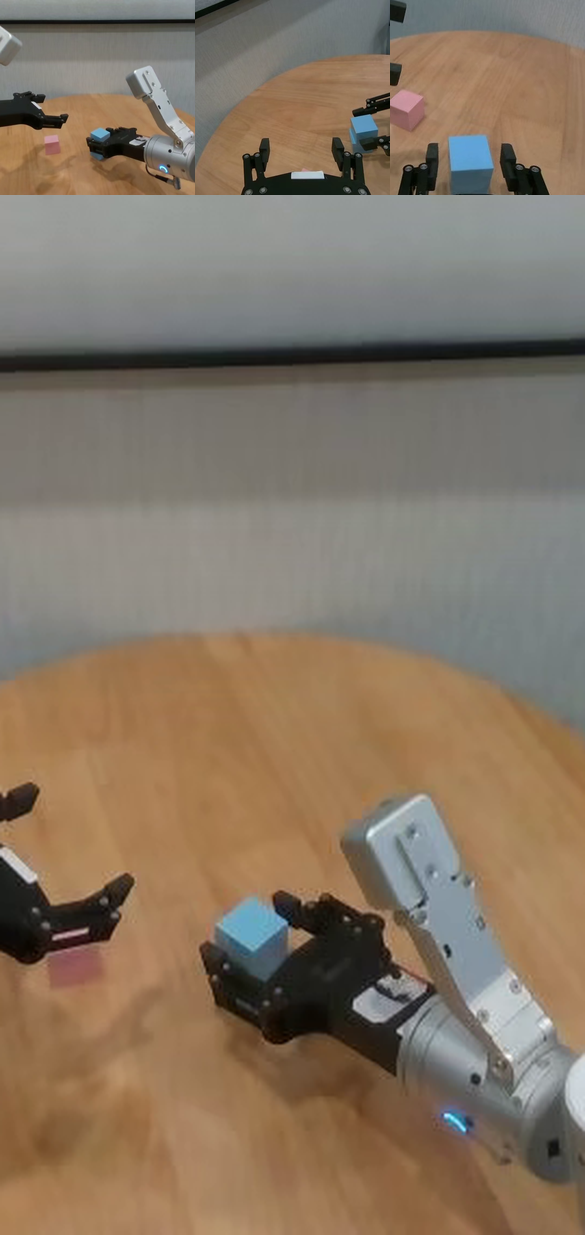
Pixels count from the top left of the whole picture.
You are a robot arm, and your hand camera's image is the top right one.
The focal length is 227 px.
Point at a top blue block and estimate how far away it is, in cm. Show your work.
Location: (470, 161)
Edges: (449, 165), (492, 163)
Apparent span = sqrt((492 - 449)^2 + (165 - 163)^2) = 43 px
Physical span: about 3.0 cm
Depth = focal length * physical span / apparent span = 227 * 3.0 / 43 = 15.8 cm
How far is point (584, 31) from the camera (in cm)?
40.9
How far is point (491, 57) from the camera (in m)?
0.390
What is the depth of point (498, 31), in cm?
52.1
